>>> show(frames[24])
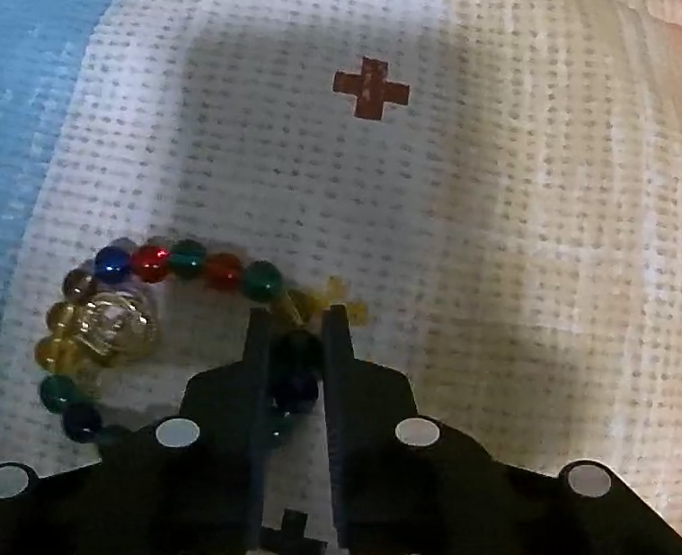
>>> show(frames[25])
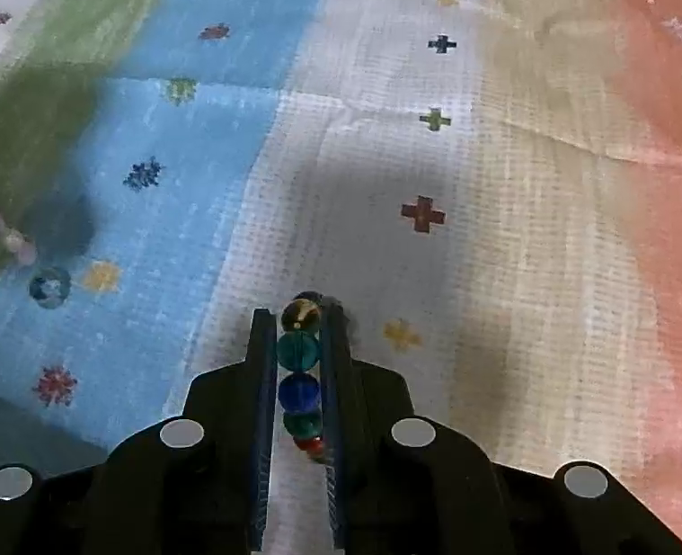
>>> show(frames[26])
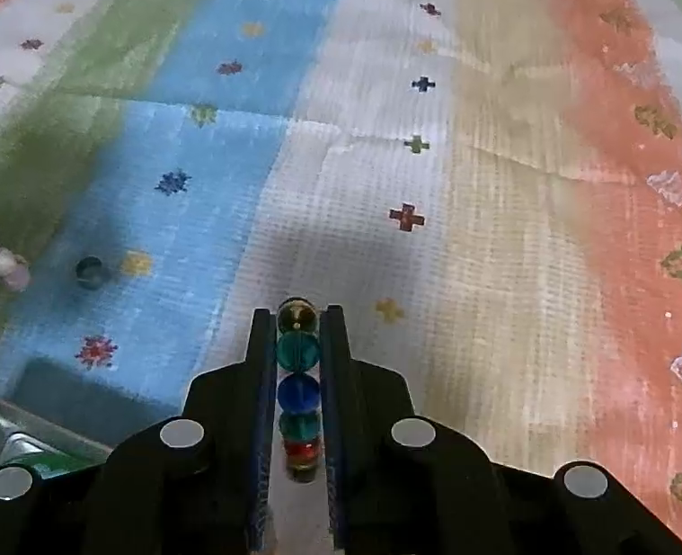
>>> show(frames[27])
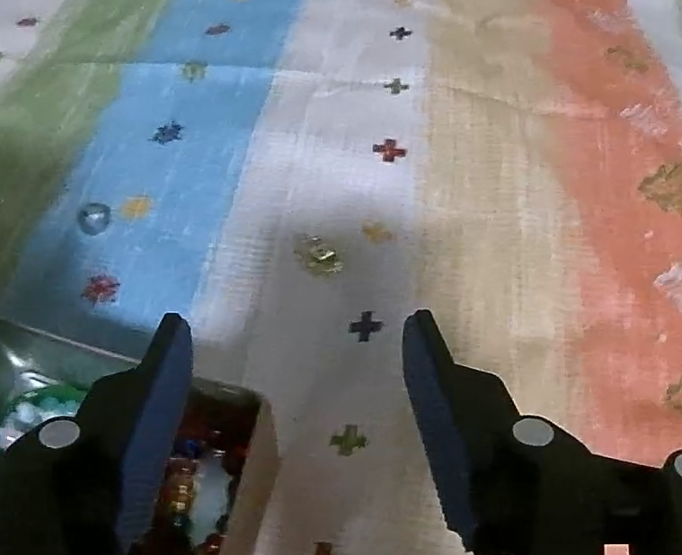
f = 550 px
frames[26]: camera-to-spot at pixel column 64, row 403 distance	0.245 m
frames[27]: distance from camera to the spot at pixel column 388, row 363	0.258 m
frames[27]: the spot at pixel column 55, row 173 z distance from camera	0.313 m
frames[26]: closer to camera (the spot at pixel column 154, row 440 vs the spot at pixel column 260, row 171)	The spot at pixel column 154, row 440
